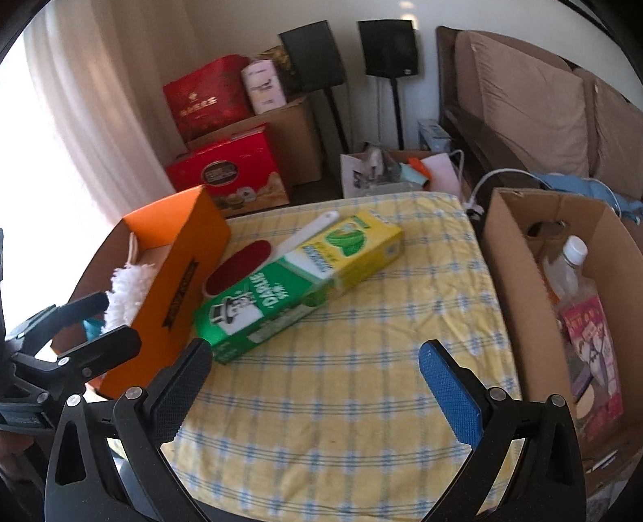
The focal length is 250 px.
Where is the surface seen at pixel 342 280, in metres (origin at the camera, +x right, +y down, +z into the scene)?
(0.020, 0.019, 0.243)

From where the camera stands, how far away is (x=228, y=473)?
151 millimetres

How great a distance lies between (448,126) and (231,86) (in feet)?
2.428

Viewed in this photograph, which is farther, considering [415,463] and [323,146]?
[323,146]

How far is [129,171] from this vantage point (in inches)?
17.11

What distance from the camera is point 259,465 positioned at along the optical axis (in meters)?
0.156

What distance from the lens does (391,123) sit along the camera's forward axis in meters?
0.893

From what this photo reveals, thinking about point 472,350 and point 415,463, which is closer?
point 415,463

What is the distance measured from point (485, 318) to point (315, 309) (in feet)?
0.575

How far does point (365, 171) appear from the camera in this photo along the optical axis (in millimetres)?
657

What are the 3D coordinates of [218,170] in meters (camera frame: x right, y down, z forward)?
(-0.285, -0.253, 0.620)

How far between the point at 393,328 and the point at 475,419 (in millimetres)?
172

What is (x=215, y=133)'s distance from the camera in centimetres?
60.9

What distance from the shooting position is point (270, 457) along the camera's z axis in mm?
161

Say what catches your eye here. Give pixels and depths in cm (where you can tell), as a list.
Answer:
- red lint brush (240,269): 28.6 cm
- sofa (525,103)
- white fluffy duster (127,290): 26.1 cm
- brown cardboard box (561,290)
- orange cardboard box (187,257): 26.3 cm
- bottle (565,265)

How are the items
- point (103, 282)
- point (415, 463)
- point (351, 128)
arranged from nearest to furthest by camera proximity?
1. point (415, 463)
2. point (103, 282)
3. point (351, 128)

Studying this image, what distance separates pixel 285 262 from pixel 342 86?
33.61 inches

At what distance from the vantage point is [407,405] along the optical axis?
17.3cm
